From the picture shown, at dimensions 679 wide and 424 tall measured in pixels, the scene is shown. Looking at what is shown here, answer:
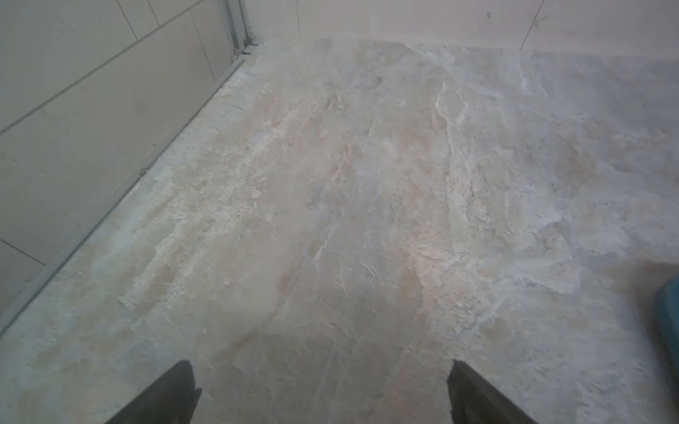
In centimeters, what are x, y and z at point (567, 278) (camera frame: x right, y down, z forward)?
(12.8, 3.5, 15.6)

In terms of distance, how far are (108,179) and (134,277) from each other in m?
0.132

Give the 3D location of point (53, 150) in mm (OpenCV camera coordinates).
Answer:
(-224, -46, 191)

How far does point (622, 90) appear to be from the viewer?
264mm

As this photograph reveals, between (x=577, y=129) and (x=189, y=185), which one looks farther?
(x=577, y=129)

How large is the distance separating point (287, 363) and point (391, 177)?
0.137 m

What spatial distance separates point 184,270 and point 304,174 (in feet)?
0.344

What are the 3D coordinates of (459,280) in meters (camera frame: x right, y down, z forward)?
(0.068, 0.037, 0.155)

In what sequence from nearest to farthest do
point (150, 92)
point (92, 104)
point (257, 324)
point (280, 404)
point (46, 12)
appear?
point (280, 404) → point (257, 324) → point (46, 12) → point (92, 104) → point (150, 92)

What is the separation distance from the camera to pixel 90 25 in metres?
0.202

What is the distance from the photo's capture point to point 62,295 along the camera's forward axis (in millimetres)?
150

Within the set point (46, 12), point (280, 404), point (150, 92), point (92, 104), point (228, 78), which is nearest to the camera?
point (280, 404)

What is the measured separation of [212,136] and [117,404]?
0.200m

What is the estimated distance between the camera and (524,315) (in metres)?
0.144

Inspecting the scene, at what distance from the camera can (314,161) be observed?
21.6cm

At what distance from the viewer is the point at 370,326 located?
0.139 meters

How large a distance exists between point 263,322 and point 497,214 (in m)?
0.163

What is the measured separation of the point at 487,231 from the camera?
0.572ft

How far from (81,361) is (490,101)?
1.148 ft

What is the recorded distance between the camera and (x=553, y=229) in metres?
0.175

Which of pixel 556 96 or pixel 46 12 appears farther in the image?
pixel 556 96

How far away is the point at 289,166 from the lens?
0.699 feet

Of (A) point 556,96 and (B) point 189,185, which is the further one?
(A) point 556,96
